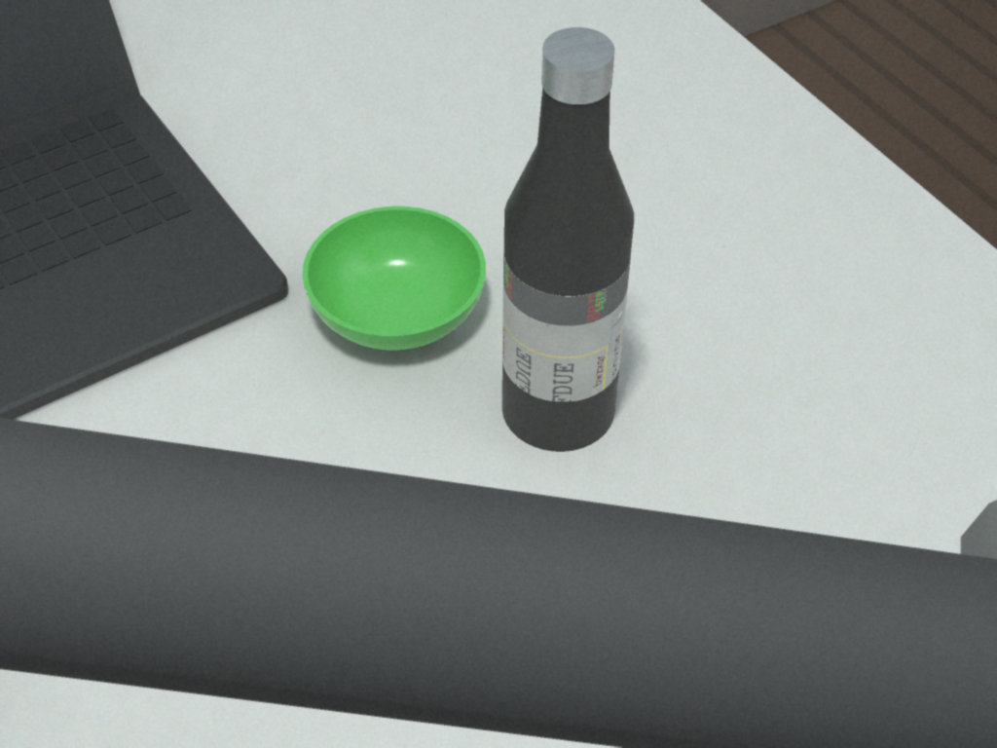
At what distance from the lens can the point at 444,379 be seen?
2.667 ft

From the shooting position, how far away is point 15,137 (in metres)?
0.923

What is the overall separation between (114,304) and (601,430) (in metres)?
0.277

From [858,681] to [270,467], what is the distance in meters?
0.139

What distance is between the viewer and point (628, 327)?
83.9cm

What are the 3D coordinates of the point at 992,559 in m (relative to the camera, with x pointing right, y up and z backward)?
(0.118, -0.044, -0.362)

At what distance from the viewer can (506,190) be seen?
913 mm

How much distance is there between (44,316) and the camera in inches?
32.49

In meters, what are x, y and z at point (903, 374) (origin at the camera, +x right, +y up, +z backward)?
(0.218, 0.000, -0.817)

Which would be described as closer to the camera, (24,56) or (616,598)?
(616,598)

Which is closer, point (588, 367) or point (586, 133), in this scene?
point (586, 133)

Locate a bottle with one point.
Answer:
(567, 257)

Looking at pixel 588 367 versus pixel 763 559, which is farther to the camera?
pixel 588 367

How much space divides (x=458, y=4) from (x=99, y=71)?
0.250 m

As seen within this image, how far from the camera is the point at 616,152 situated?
936 millimetres

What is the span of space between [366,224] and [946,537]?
35.5cm

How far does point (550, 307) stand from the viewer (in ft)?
2.301

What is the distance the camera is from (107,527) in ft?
1.055
